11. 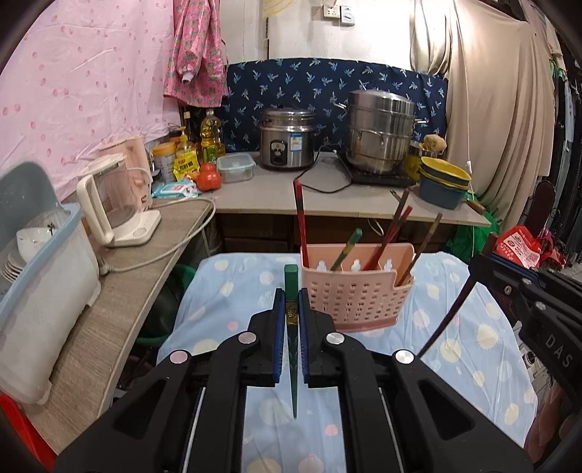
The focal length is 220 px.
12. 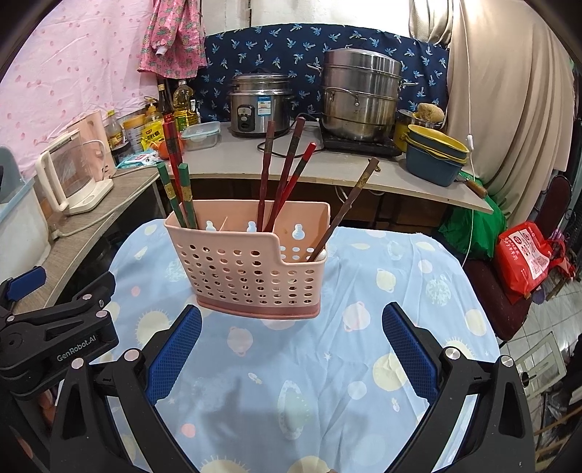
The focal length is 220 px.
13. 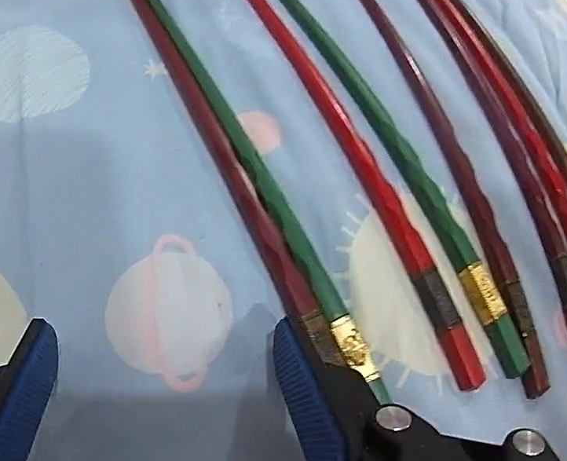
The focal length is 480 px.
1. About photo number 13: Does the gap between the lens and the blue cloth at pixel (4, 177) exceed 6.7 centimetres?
Yes
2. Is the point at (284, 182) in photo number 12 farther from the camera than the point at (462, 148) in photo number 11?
No
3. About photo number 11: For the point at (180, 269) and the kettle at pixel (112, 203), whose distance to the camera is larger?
The point at (180, 269)
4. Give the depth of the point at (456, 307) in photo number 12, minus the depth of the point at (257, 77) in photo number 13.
11.4 centimetres
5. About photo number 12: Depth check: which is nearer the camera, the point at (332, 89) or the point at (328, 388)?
The point at (328, 388)
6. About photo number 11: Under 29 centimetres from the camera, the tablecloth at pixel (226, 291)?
No
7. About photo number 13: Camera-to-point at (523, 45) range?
21.7 centimetres
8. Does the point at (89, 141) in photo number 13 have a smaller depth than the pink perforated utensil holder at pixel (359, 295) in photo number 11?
Yes
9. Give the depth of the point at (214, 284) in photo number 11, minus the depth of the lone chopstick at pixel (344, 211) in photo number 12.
20.7 centimetres
